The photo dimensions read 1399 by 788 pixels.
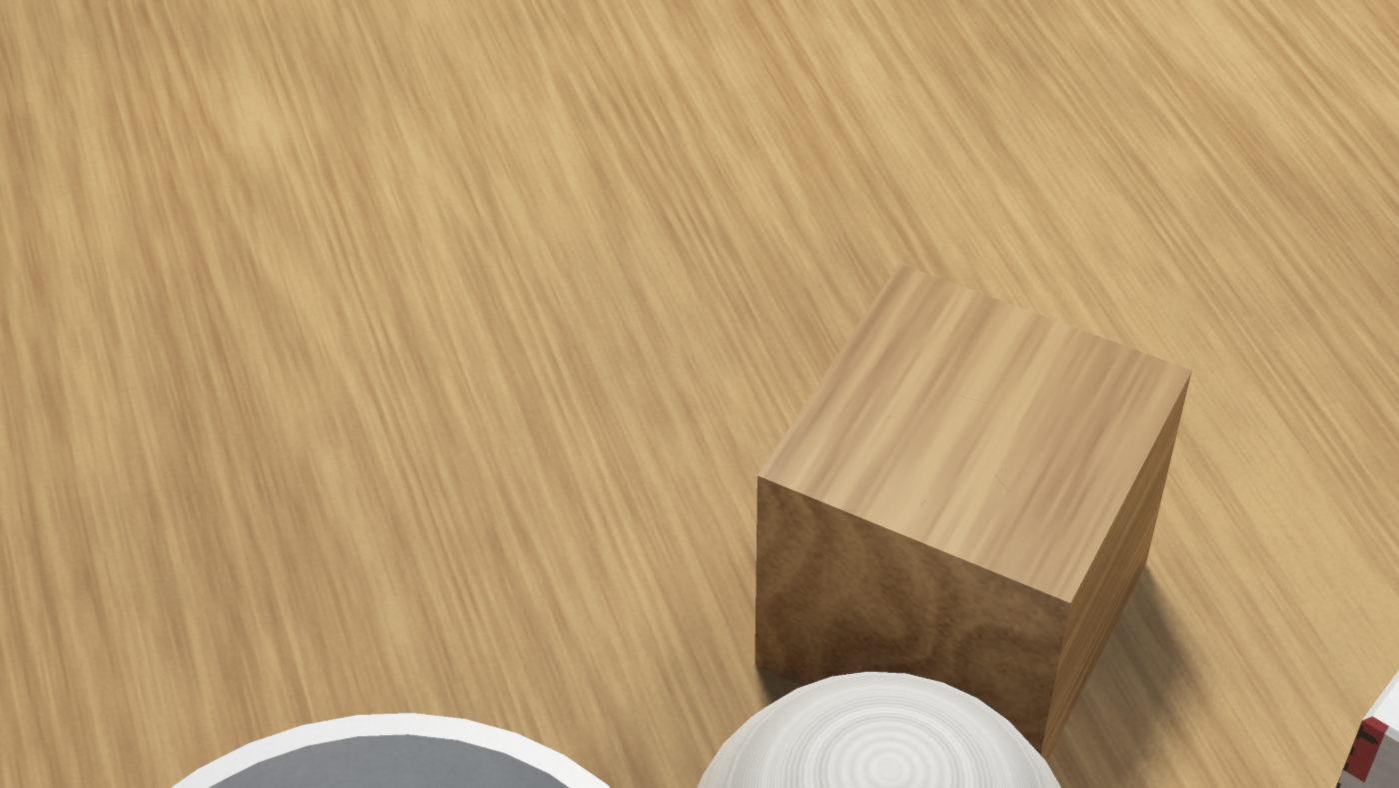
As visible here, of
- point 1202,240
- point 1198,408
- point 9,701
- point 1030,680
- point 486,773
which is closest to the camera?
point 486,773

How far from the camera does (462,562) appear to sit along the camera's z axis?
38.0 centimetres

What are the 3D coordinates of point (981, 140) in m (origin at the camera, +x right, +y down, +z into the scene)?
(0.058, -0.052, 0.450)

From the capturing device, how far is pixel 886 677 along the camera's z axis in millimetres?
305

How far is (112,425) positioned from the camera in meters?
0.402

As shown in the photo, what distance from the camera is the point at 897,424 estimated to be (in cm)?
33.4

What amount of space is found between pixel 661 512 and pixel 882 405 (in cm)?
6.4

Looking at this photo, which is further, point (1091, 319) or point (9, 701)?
point (1091, 319)

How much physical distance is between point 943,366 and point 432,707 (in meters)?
0.101

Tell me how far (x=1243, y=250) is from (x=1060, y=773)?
0.416 ft

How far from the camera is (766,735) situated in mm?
298

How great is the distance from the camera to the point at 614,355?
0.412 meters

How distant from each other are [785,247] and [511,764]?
184 mm

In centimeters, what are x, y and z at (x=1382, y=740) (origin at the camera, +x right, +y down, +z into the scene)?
(8.3, 4.2, 26.8)

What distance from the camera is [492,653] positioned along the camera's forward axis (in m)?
0.368

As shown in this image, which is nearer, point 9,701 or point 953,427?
point 953,427

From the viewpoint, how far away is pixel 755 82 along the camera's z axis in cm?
46.2
